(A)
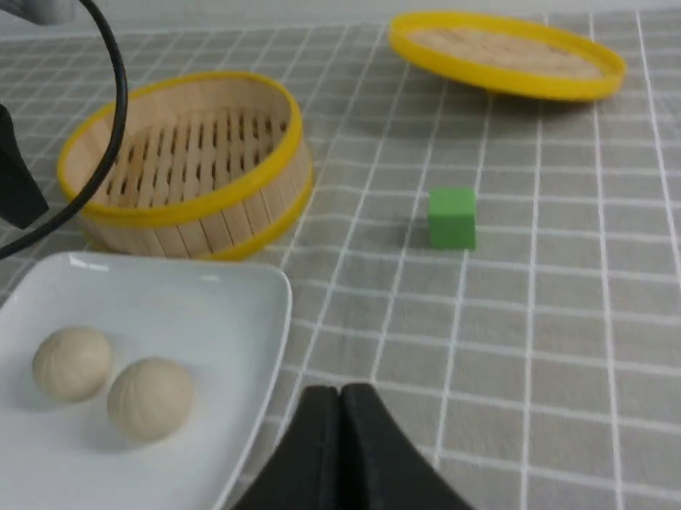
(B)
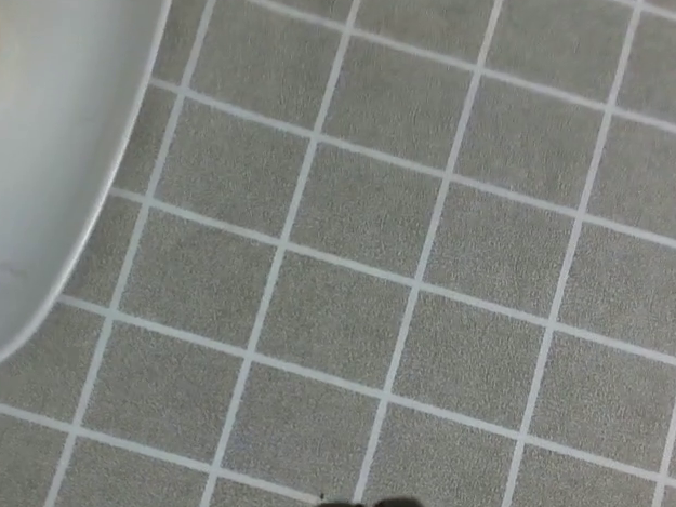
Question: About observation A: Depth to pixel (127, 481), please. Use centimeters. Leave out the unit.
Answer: 38

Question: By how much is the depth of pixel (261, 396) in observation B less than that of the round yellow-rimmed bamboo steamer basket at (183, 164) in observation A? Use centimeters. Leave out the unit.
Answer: 26

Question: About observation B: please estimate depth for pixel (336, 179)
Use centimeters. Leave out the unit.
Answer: 34

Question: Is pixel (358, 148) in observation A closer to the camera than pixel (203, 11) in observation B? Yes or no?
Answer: no

